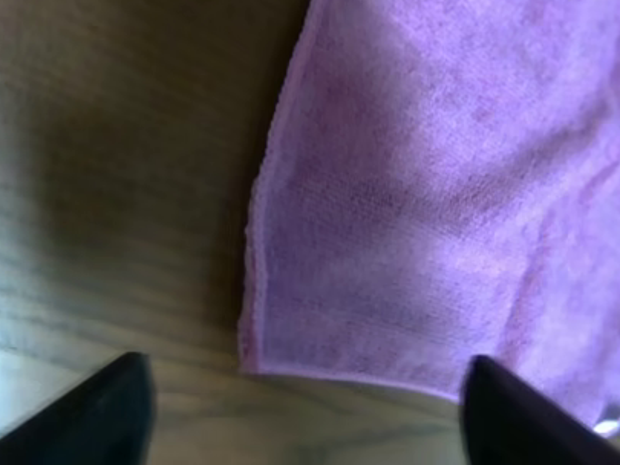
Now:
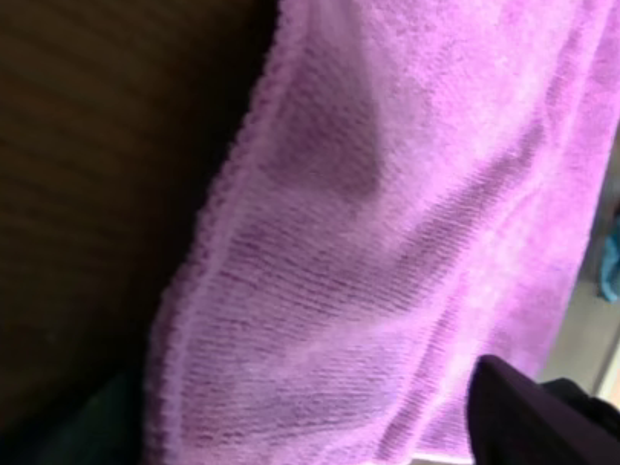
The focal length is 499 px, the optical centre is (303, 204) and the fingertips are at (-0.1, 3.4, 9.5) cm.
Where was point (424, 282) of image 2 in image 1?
[475, 217]
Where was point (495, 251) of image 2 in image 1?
[583, 220]
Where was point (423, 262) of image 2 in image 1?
[474, 203]
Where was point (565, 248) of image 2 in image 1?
out of view
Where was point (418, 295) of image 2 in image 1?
[470, 227]
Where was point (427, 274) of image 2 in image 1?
[478, 212]
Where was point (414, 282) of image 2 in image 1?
[464, 216]
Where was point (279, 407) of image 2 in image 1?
[355, 299]
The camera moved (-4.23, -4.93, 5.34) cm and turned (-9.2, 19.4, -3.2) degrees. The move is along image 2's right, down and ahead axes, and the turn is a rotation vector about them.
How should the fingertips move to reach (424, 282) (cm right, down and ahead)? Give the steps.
Match in image 1: (475, 217)
Lens distortion: small
Without the rotation = (475, 217) rotated by (9.2, -19.4, 3.2) degrees = (301, 142)
Disparity in y = 142 - 282 = -140 px
Pixels from centre = 142 - 204 = -62 px
Depth = (focal length * move down - pixels from centre * move ahead) / disparity = (499 * (-4.93) - (-62) * 5.34) / (-140) = (-2460.07 - (-331.08)) / (-140) = -2128.99 / (-140) = 15.2 cm
Right of the camera = (x - centre x) * depth / focal length = (424 - 303) * 15.2 / 499 = 3.7 cm
Down from the camera = (y - centre y) * depth / focal length = (282 - 204) * 15.2 / 499 = 2.4 cm
Offset = (right, down, depth) - fingertips = (3.7, 2.4, 15.2) - (-0.1, 3.4, 9.5) = (3.8, -1.0, 5.7) cm
Between the fingers? no
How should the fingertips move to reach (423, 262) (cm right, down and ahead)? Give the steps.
Match in image 1: (474, 203)
Lens distortion: small
Without the rotation = (474, 203) rotated by (9.2, -19.4, 3.2) degrees = (301, 128)
Disparity in y = 128 - 262 = -134 px
Pixels from centre = 128 - 204 = -76 px
Depth = (focal length * move down - pixels from centre * move ahead) / disparity = (499 * (-4.93) - (-76) * 5.34) / (-134) = (-2460.07 - (-405.84)) / (-134) = -2054.23 / (-134) = 15.3 cm
Right of the camera = (x - centre x) * depth / focal length = (423 - 303) * 15.3 / 499 = 3.7 cm
Down from the camera = (y - centre y) * depth / focal length = (262 - 204) * 15.3 / 499 = 1.8 cm
Offset = (right, down, depth) - fingertips = (3.7, 1.8, 15.3) - (-0.1, 3.4, 9.5) = (3.8, -1.6, 5.8) cm
Between the fingers? no
